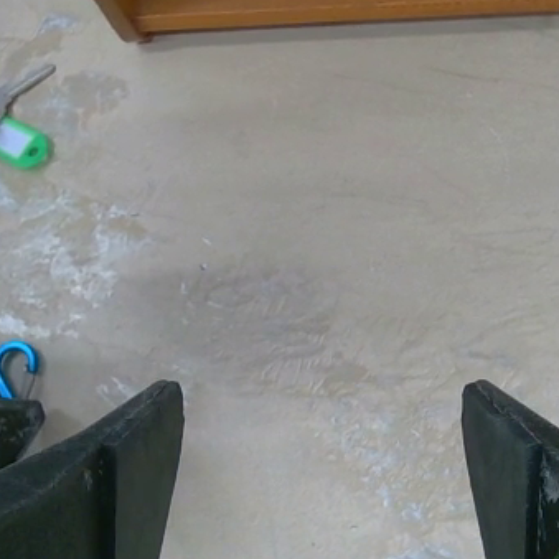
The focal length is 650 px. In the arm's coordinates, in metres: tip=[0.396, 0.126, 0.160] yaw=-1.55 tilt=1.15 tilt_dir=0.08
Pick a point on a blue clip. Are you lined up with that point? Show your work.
Blue clip: at (15, 347)
Going straight down, the gripper lands at: (370, 443)
Error right in the image ≈ -0.171 m
Error up in the image ≈ 0.048 m
Image right, in the arm's axes = (cos(yaw), sin(yaw)) = (cos(-1.55), sin(-1.55)) = (0.021, -1.000)
Image up, in the arm's axes = (-sin(yaw), cos(yaw)) = (1.000, 0.021)
Move = error right · image right + error up · image up = -0.171 · (0.021, -1.000) + 0.048 · (1.000, 0.021) = (0.044, 0.172) m
Goal = tip + move = (0.396, 0.126) + (0.044, 0.172) = (0.440, 0.298) m
Length of the move = √(0.044² + 0.172²) = 0.178 m
Lined up (within 0.02 m)? 0.178 ≥ 0.02, so no
